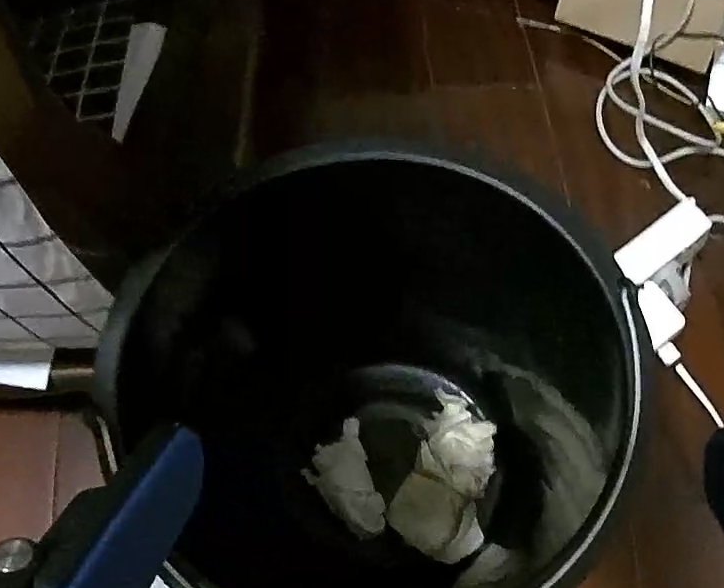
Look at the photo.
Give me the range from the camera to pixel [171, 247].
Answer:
around 28 cm
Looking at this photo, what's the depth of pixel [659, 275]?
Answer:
around 45 cm
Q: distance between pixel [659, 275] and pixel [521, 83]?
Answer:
around 29 cm
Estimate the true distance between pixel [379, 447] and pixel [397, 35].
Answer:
around 48 cm
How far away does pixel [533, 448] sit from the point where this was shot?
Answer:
around 38 cm
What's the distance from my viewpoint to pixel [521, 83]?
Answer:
around 63 cm
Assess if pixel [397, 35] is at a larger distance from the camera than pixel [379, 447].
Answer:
yes
